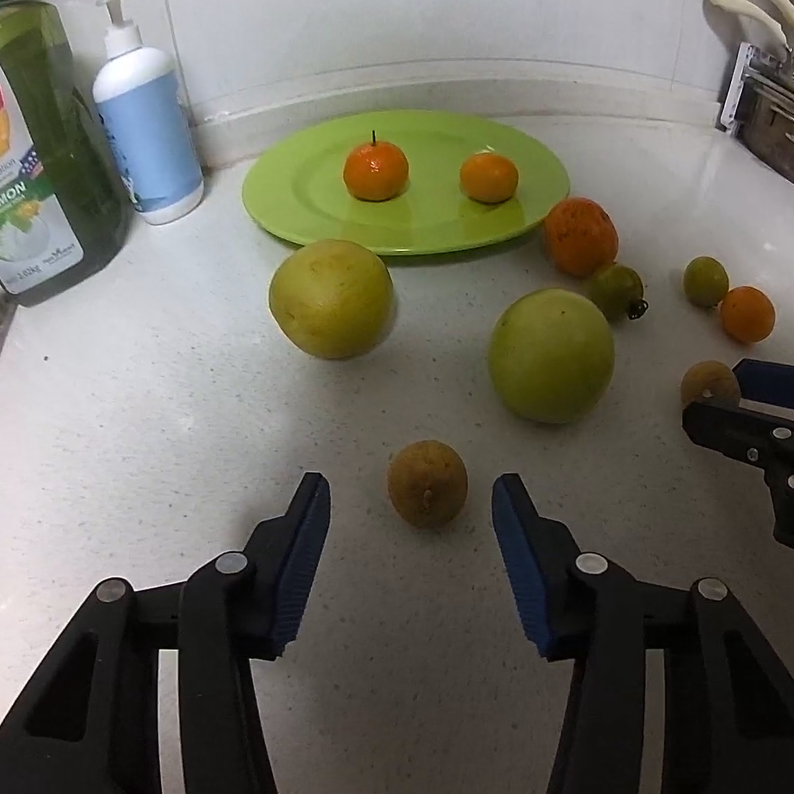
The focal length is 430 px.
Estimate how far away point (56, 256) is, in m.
0.204
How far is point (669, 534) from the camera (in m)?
0.130
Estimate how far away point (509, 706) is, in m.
0.100
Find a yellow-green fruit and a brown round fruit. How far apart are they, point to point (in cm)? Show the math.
Yellow-green fruit: pixel (332, 291), depth ≈ 14.9 cm
Brown round fruit: pixel (428, 481), depth ≈ 12.4 cm
Offset across the image ≈ 7.0 cm
Depth offset = 14.9 − 12.4 = 2.5 cm
Distance = √(offset across the image² + depth offset²) = √(7.0² + 2.5²) = 7.4 cm
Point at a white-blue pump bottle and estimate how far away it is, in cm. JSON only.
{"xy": [137, 85], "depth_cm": 17.7}
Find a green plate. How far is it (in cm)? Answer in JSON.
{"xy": [294, 191], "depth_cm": 25.4}
